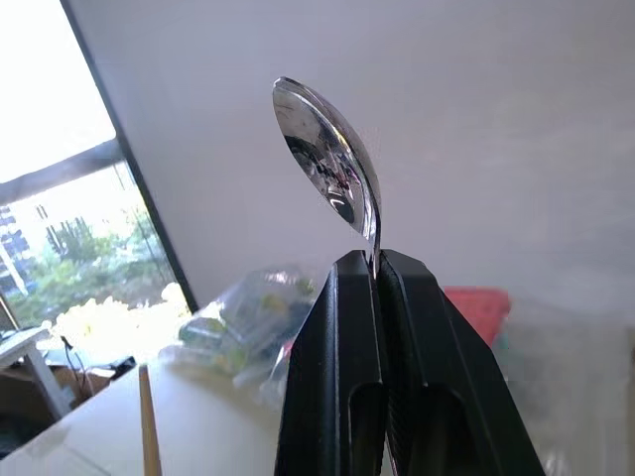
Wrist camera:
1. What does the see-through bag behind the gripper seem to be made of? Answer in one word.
Plastic
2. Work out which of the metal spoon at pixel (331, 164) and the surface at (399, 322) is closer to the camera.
the surface at (399, 322)
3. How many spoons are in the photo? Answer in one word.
One
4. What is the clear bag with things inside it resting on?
The clear bag is resting on a white table.
